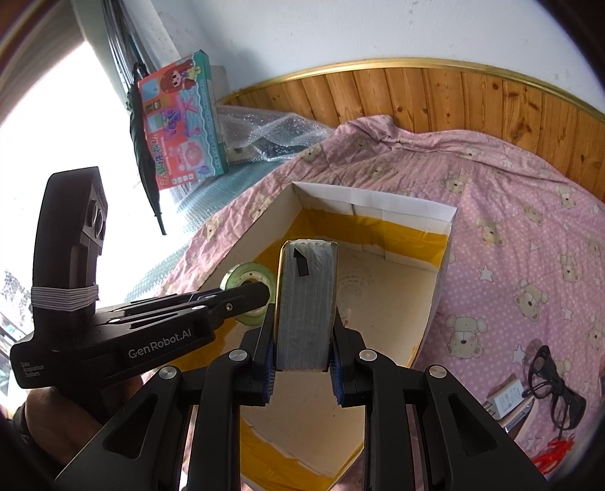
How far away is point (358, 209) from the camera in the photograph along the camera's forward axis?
11.28 inches

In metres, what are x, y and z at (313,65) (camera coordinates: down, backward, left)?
(-0.520, -0.505, -0.039)

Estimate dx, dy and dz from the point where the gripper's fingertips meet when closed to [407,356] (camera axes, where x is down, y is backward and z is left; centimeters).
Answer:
(8.9, -10.4, -12.6)

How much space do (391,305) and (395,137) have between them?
1.418ft

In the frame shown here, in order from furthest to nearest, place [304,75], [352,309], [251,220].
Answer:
[304,75] > [251,220] > [352,309]

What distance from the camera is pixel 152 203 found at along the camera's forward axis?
0.64 m

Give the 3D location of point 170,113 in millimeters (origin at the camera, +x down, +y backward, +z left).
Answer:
(-488, -635, 462)

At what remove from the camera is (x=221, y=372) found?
0.220 ft

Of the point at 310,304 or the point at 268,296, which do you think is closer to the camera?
the point at 310,304

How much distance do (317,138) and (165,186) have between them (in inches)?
23.52

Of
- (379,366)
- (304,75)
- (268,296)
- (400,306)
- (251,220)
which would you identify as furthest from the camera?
(304,75)

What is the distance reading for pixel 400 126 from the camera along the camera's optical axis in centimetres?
49.2

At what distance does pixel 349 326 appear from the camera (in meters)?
0.28

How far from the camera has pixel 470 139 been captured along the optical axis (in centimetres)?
35.7

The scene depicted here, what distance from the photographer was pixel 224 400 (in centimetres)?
5.5

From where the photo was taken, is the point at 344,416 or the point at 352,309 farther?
the point at 352,309

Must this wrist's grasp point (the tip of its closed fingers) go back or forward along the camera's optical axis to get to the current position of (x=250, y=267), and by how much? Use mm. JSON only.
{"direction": "forward", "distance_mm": 48}

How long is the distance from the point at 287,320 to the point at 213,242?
0.45 m

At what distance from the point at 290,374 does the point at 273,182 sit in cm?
39.7

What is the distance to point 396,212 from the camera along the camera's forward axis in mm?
251

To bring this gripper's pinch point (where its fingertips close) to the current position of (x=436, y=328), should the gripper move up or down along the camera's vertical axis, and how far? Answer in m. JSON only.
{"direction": "down", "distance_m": 0.061}

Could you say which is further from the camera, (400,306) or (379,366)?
(400,306)

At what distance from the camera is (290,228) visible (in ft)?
1.12

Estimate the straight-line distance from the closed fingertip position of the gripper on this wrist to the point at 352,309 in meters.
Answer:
0.19

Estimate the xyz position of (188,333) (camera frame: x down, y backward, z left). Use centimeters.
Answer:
(3.6, -8.8, 4.8)

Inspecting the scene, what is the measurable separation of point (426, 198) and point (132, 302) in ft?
1.46

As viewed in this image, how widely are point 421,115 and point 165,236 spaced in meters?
0.80
